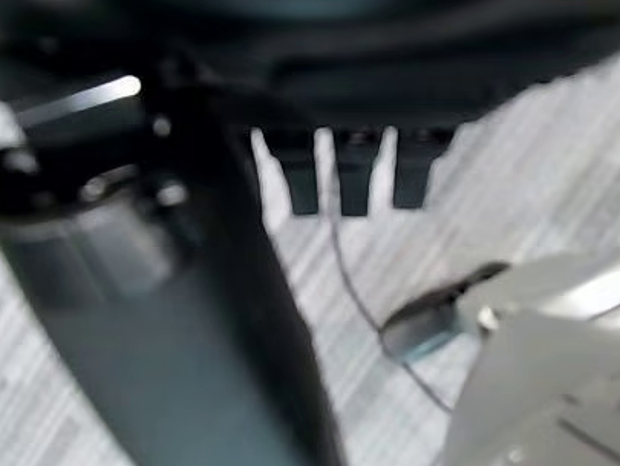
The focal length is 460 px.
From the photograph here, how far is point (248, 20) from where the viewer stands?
4.7 centimetres

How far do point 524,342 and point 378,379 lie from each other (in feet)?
1.337

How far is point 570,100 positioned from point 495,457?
0.520 metres

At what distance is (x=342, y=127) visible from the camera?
0.070 meters

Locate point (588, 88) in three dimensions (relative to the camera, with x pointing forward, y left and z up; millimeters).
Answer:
(548, -342, 178)

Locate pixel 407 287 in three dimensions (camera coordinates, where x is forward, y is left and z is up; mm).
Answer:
(597, -129, -72)

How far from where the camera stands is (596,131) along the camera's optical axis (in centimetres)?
55.1

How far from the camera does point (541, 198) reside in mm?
566

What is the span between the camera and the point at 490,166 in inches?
22.47

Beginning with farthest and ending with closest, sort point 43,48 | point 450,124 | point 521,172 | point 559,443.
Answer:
1. point 521,172
2. point 559,443
3. point 450,124
4. point 43,48

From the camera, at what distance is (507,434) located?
17.5 centimetres

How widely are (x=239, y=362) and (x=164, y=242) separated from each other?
0.021 m

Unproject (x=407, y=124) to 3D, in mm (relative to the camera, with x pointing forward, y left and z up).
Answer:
(69, -15, 16)

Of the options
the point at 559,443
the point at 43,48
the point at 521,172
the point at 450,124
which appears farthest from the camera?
the point at 521,172

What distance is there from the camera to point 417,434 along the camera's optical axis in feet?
1.981

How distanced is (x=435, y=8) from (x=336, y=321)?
22.90 inches

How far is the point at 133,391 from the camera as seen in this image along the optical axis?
6.3 cm

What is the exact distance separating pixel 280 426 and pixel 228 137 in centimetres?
4.5

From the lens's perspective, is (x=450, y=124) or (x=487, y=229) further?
(x=487, y=229)

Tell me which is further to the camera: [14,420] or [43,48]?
[14,420]

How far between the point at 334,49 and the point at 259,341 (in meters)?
0.040

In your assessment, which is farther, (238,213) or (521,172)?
(521,172)

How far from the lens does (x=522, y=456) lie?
159 mm
